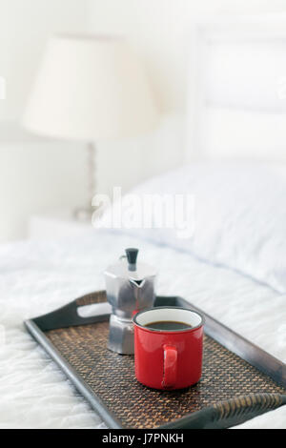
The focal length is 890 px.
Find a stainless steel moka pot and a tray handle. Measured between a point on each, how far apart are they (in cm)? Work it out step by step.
Stainless steel moka pot: pixel (128, 298), depth ≈ 121.1 cm
Tray handle: pixel (72, 314), depth ≈ 131.5 cm
Gap across the image ≈ 8.9 cm
Depth gap = 131.5 - 121.1 = 10.4 cm
Straight-line distance = sqrt(gap across the image^2 + depth gap^2) = sqrt(8.9^2 + 10.4^2) = 13.7 cm
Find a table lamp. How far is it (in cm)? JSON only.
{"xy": [90, 93], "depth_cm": 206.7}
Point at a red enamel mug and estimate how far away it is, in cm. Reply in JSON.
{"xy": [168, 348], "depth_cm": 108.3}
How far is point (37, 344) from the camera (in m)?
1.247
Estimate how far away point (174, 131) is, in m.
2.278
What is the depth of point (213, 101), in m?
2.071
